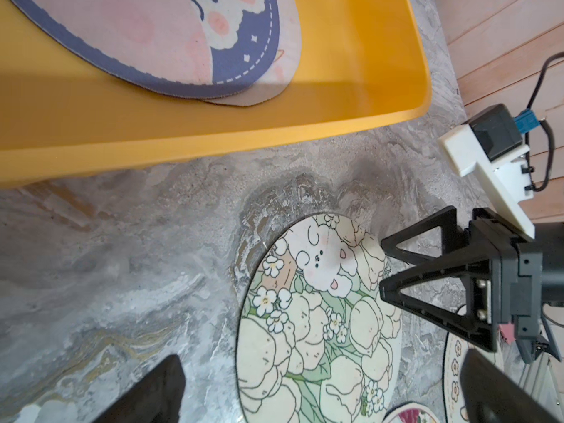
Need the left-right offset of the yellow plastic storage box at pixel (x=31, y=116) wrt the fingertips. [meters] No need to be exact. Probably 0.14 meters to the left.
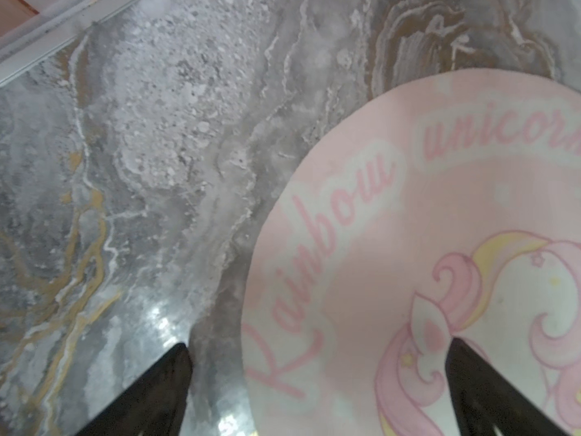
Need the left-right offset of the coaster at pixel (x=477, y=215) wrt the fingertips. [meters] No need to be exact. Probably 0.06 meters to the right.
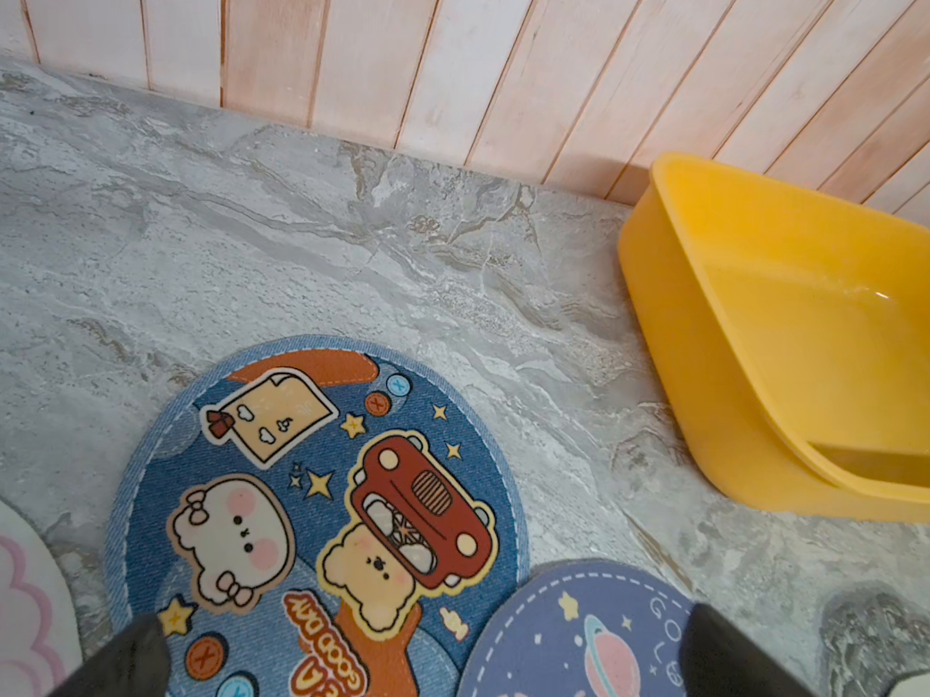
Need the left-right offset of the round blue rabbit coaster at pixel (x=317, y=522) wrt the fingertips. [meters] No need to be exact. Probably 0.05 meters to the left.
